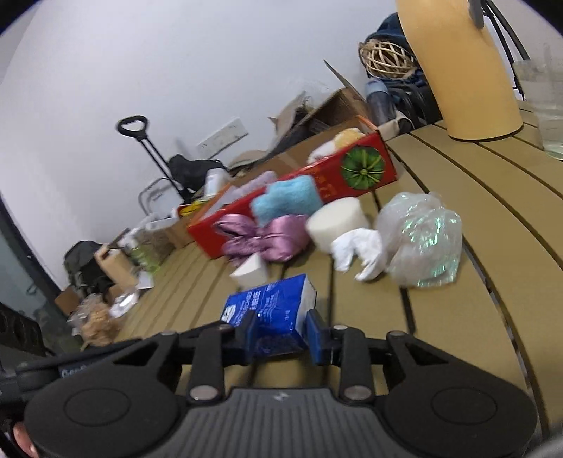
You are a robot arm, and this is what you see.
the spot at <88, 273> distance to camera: 130.0cm
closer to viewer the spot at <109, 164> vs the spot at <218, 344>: the spot at <218, 344>
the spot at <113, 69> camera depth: 88.6cm
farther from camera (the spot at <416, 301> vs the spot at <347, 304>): the spot at <347, 304>
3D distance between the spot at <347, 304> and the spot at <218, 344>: 13.0cm
